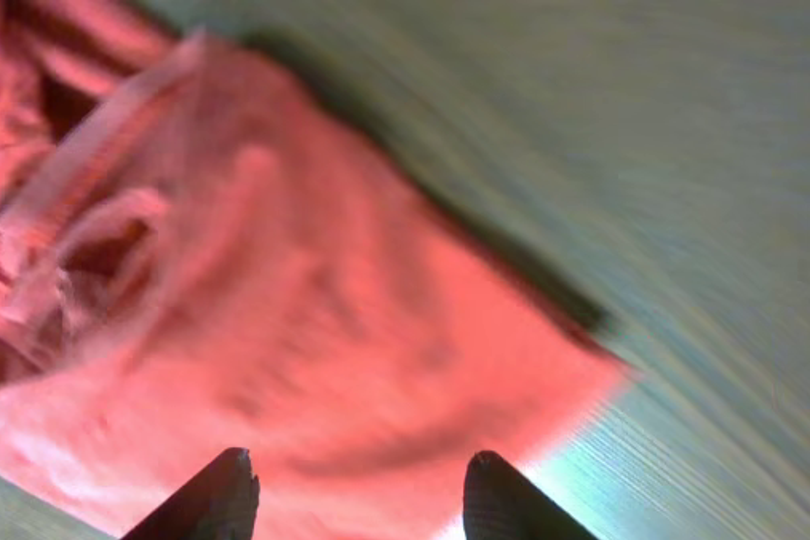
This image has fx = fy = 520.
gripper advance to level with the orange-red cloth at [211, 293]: 10 cm
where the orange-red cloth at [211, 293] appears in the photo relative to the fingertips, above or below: above
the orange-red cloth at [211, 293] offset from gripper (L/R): 5 cm to the left
